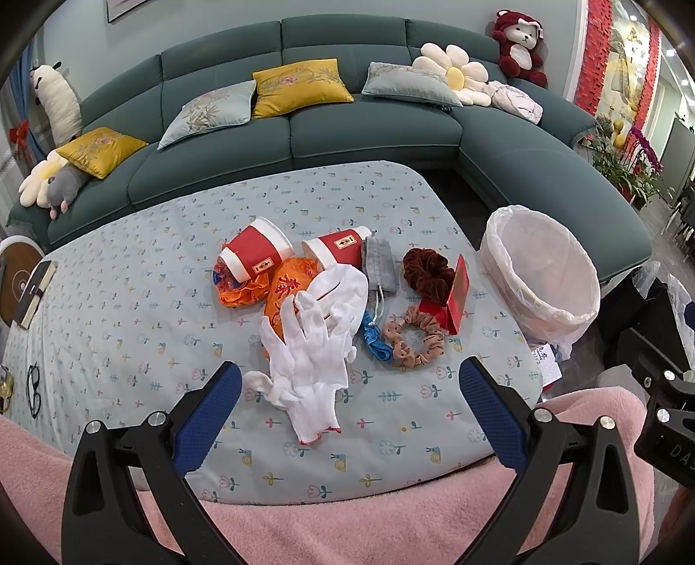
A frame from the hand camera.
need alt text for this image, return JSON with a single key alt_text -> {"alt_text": "Gripper camera view of a living room table holding a pile of cups, gloves and hair ties, with a sofa behind and a bin to the right"}
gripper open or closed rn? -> Open, jaws wide apart
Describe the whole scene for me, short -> A living room seen from a gripper camera, with a table under a patterned cloth in front of a long curved sofa. A small pile of mixed items, including paper cups, gloves, wrappers and hair ties, sits on the table, and a lined bin stands beside it. Cushions and plush toys are spread along the sofa.
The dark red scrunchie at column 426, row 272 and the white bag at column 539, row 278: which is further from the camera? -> Between the dark red scrunchie at column 426, row 272 and the white bag at column 539, row 278, the one lying at greater depth is the white bag.
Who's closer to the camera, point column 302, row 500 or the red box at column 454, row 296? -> Between point column 302, row 500 and the red box at column 454, row 296, the one that comes first in depth is point column 302, row 500.
